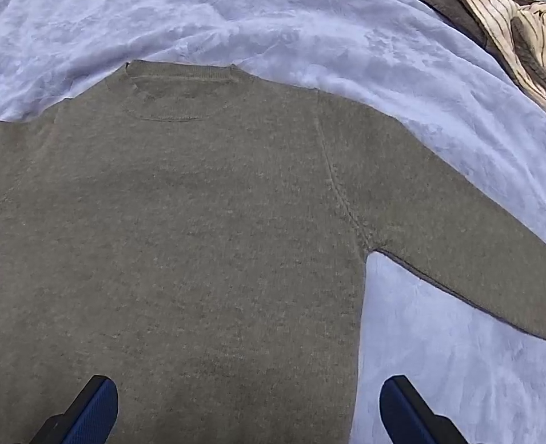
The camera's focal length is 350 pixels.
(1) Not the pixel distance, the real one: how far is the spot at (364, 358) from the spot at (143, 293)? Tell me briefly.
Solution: About 21.1 centimeters apart.
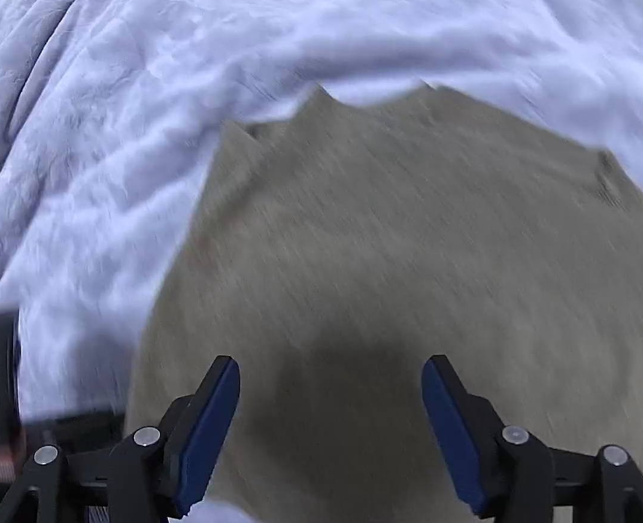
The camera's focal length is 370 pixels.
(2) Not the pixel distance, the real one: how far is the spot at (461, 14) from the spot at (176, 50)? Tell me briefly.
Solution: About 25.1 centimeters apart.
